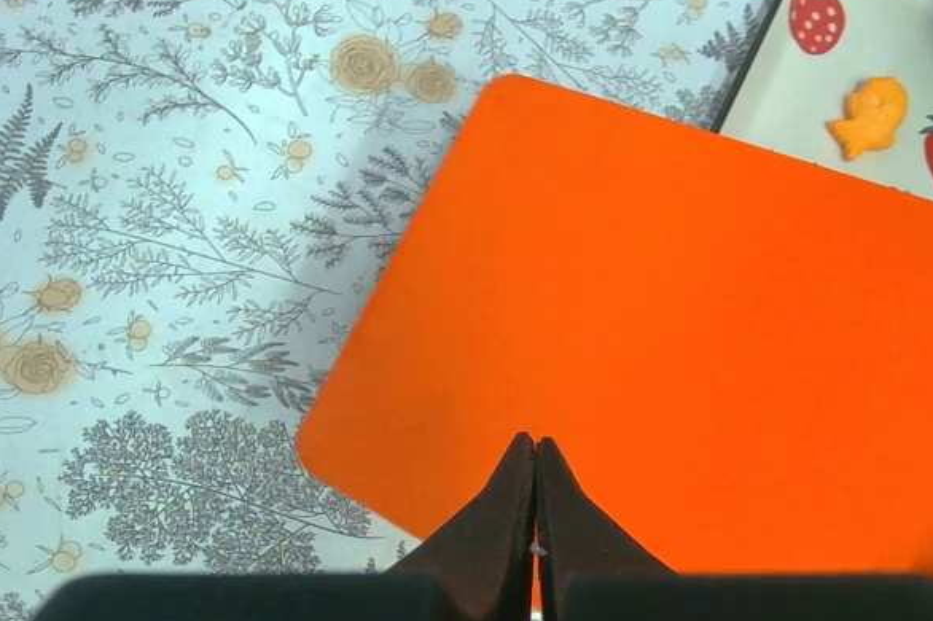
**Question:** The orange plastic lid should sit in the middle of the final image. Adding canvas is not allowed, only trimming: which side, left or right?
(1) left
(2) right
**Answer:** (1) left

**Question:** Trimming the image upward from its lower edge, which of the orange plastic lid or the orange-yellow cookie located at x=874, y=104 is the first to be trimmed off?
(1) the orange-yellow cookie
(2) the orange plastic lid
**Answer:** (2) the orange plastic lid

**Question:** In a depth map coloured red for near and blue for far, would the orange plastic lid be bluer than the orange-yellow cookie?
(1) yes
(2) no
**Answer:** (2) no

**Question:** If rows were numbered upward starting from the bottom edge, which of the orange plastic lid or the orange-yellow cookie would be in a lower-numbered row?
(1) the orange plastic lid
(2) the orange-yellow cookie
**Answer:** (1) the orange plastic lid

